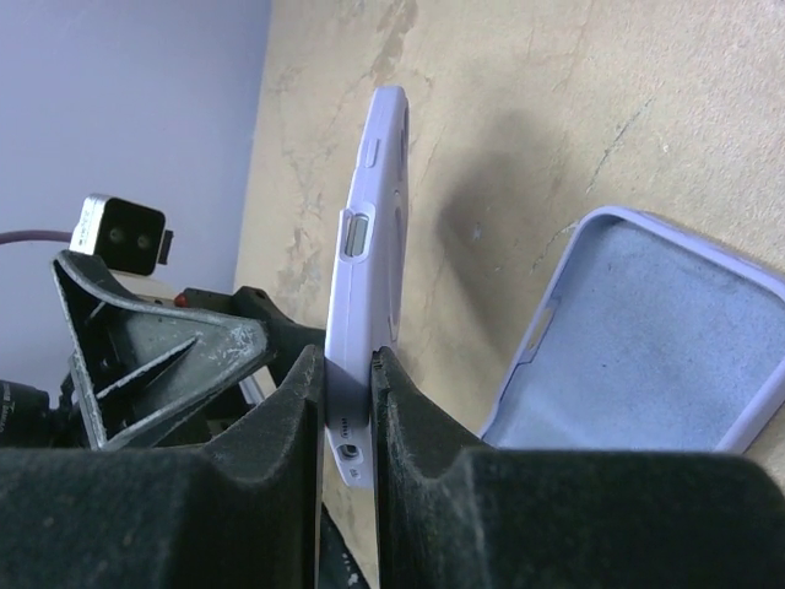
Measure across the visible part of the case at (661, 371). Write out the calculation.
Real span: about 8.1 cm
Edges: (536, 311), (765, 422)
Apparent span = sqrt((765 - 536)^2 + (422 - 311)^2) = 254 px
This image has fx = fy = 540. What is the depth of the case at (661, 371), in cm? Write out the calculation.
Depth = focal length * real span / apparent span = 540 * 8.1 / 254 = 17.2 cm
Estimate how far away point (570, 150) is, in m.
0.20
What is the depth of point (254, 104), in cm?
60.2
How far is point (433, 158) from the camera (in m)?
0.28
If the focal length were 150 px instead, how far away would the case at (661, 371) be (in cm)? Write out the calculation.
Depth = focal length * real span / apparent span = 150 * 8.1 / 254 = 4.8 cm
